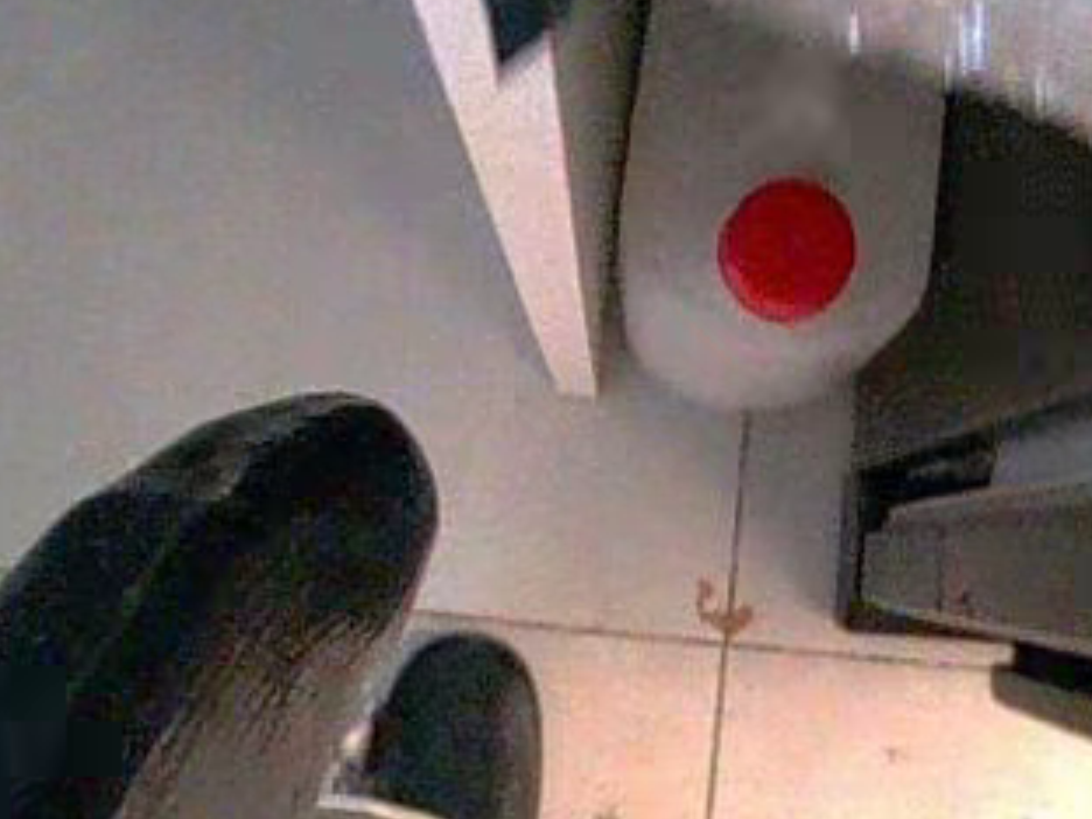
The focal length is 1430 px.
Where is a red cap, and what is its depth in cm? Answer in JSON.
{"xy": [782, 243], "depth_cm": 47.1}
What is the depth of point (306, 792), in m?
0.09
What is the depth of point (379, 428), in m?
0.10
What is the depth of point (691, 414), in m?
0.67
